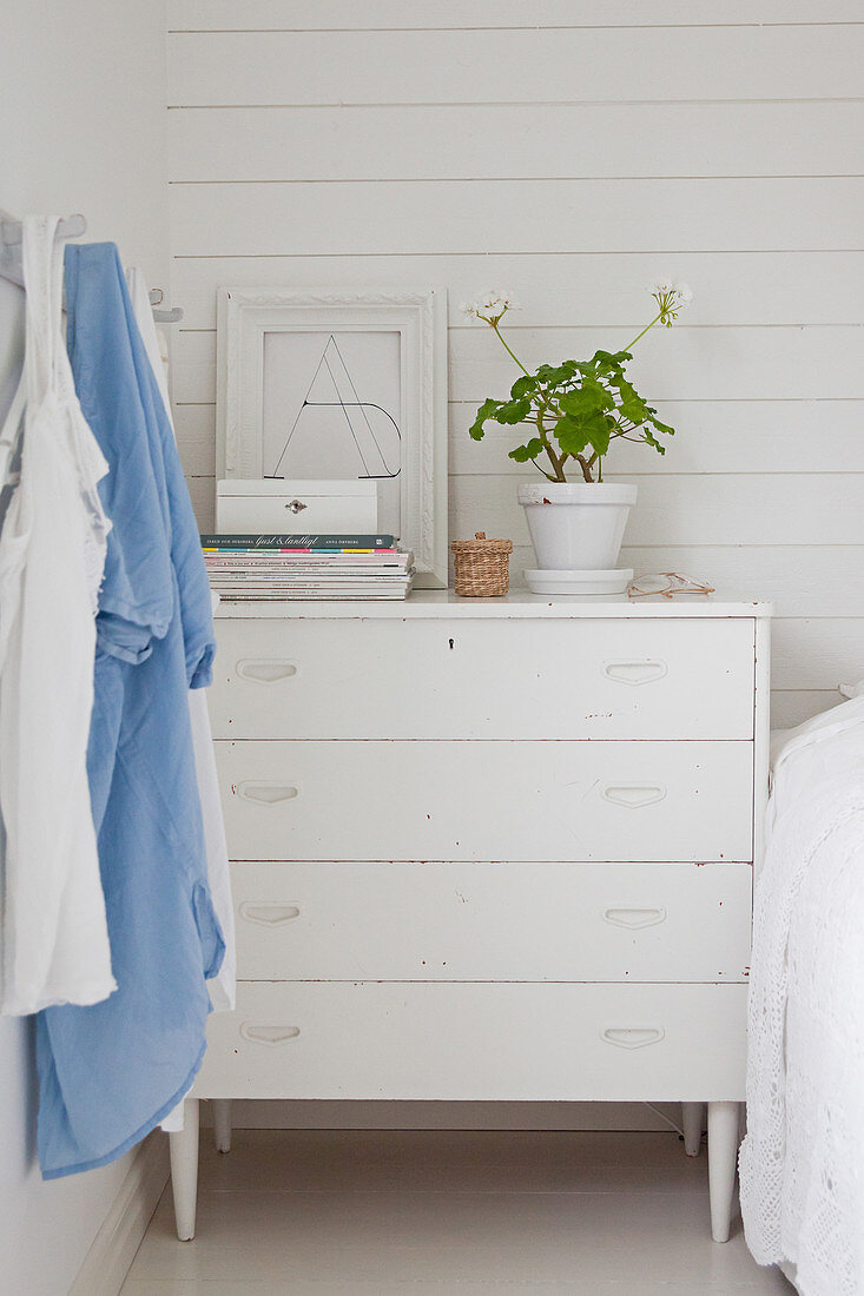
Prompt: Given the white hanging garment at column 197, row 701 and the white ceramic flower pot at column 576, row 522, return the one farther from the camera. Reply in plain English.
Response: It's the white ceramic flower pot.

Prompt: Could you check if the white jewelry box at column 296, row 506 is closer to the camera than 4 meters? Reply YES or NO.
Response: YES

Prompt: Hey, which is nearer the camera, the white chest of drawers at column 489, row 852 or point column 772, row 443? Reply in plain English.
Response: The white chest of drawers at column 489, row 852, I think.

